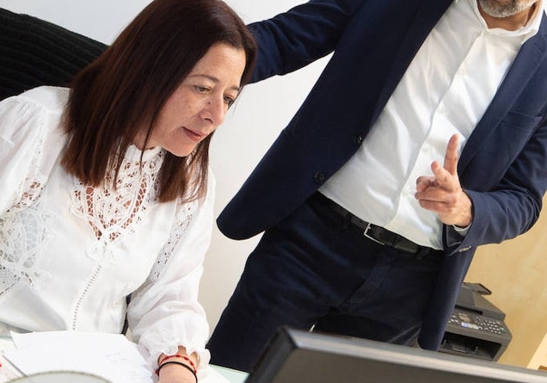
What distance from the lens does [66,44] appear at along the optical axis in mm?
1648

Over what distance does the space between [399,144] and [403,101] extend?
0.11m

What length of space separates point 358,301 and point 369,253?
0.41 feet

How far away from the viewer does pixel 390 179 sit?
6.57ft

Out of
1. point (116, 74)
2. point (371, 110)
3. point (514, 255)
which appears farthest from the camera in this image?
point (514, 255)

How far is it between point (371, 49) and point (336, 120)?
0.19 m

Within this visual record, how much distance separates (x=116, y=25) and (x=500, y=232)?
1.20 metres

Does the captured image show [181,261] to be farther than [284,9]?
No

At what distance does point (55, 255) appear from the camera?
141 centimetres

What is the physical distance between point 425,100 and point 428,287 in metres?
0.45

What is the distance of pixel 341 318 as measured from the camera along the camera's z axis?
2.11 m

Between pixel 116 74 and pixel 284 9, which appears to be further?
pixel 284 9

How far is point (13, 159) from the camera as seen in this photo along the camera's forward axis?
1.33 metres

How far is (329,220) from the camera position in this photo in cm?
205

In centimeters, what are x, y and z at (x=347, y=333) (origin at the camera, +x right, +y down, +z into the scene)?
(18, 35, 209)

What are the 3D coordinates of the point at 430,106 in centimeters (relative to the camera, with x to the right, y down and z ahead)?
(38, -20, 204)

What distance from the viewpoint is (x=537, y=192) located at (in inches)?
83.8

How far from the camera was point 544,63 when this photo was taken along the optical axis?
2.05 m

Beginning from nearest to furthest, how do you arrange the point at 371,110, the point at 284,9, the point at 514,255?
the point at 371,110 < the point at 284,9 < the point at 514,255

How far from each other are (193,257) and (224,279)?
1275 millimetres

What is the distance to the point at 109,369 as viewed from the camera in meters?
1.25

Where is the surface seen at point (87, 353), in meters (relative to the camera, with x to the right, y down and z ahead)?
(-0.27, 0.24, 1.26)

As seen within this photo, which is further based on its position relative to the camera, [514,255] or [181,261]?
[514,255]
